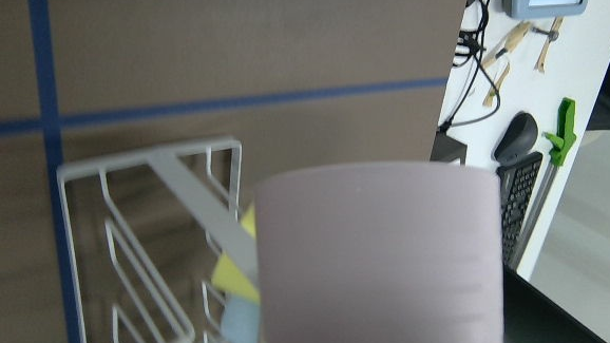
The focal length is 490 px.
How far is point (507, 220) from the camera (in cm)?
102.1
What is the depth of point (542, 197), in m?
1.116
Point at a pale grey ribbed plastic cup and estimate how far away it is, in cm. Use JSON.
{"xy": [381, 253], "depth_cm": 10.0}
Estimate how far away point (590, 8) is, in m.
0.914
